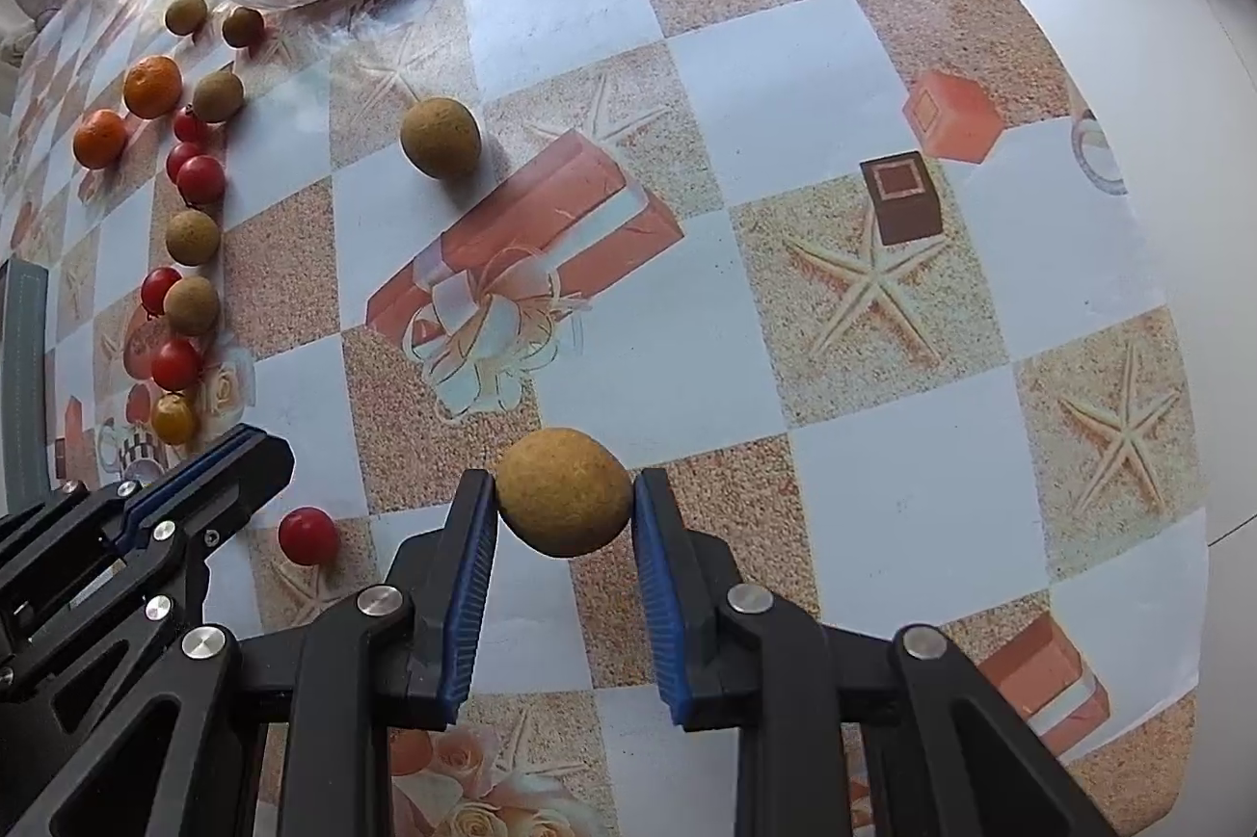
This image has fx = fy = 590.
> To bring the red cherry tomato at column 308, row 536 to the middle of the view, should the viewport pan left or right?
left
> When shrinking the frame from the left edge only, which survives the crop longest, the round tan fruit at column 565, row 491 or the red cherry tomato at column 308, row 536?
the round tan fruit
